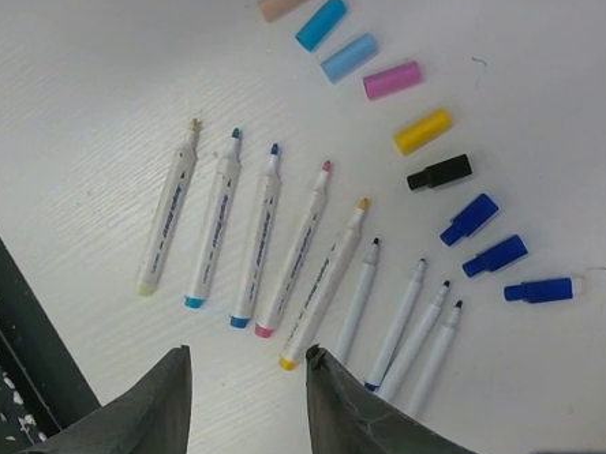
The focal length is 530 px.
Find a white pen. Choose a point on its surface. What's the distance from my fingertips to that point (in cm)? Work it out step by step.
Where the fingertips would meet: at (248, 355), depth: about 14.9 cm
White pen: at (220, 203), depth: about 31.9 cm
Forward = object depth - fingertip depth = 31.9 - 14.9 = 17.0 cm
Right of the fingertips: about -1.9 cm
Down from the fingertips: about -7.1 cm
Distance = sqrt(forward^2 + right^2 + down^2) = sqrt(17.0^2 + (-1.9)^2 + (-7.1)^2) = 18.5 cm
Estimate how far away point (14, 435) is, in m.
0.361
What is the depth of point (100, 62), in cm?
32.8
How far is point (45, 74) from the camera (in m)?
0.334
